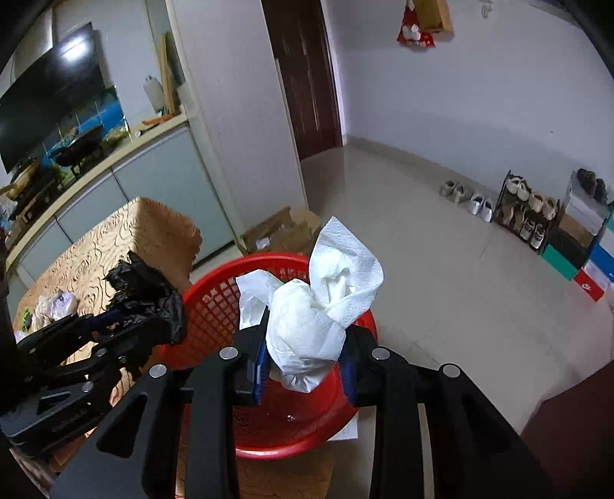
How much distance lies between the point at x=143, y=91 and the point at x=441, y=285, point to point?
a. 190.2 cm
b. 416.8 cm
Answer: a
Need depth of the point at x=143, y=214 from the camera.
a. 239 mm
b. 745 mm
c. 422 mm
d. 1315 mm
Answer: c
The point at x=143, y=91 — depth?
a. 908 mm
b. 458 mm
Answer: a
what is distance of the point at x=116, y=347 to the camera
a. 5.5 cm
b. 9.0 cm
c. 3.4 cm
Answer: b
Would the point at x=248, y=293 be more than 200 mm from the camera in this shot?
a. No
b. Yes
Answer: a
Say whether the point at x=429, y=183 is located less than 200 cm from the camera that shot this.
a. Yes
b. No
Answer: a
